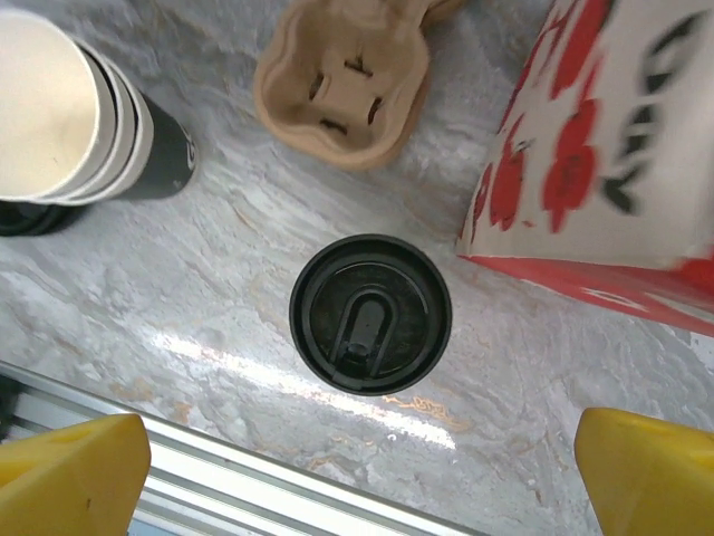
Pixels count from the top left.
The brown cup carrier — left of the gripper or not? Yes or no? yes
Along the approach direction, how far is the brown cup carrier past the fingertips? Something like 276 millimetres.
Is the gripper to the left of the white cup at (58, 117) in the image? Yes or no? no
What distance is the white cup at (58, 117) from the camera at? About 270 millimetres.
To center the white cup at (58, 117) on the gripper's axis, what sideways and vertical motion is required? Move 188 millimetres to the left and 42 millimetres up.
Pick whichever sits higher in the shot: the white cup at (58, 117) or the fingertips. The white cup at (58, 117) is higher in the shot.
